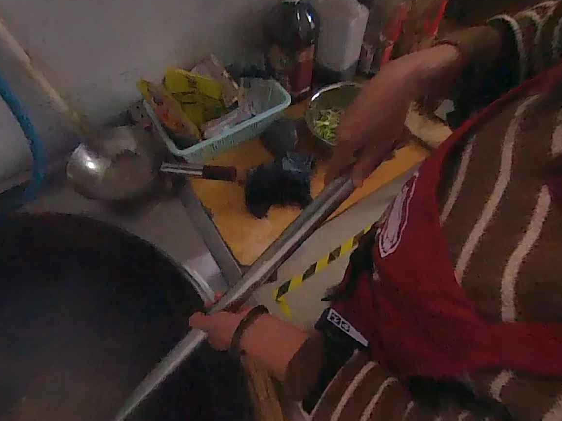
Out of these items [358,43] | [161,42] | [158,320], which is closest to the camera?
[158,320]

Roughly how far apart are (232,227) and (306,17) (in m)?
0.635

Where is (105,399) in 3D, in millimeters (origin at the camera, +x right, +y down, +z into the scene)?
(-407, 436, 693)

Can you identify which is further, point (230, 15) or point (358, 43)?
point (358, 43)

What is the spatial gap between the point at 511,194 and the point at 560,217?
31mm

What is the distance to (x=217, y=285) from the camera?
0.644 metres

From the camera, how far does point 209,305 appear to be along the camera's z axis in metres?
0.456

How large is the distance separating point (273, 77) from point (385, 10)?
39.6 cm

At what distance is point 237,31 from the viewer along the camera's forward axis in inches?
33.27

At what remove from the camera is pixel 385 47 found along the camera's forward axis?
941 millimetres

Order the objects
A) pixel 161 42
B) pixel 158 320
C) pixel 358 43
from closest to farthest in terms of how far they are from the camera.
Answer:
pixel 158 320 → pixel 161 42 → pixel 358 43

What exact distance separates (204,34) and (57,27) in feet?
1.160

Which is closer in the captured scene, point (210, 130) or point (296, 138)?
point (210, 130)

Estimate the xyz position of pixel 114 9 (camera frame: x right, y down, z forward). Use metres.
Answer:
(-0.399, -0.481, 0.700)

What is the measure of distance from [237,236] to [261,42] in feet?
1.961

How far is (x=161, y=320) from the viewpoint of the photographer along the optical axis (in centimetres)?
74.4

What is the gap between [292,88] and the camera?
3.048 ft

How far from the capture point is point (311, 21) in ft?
2.783

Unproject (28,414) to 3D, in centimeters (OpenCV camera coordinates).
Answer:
(-55.3, 44.5, 65.2)

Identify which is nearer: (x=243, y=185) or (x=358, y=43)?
(x=243, y=185)

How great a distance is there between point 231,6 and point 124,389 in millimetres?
980

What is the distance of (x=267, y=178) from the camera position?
788 millimetres

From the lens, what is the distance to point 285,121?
86.4 centimetres
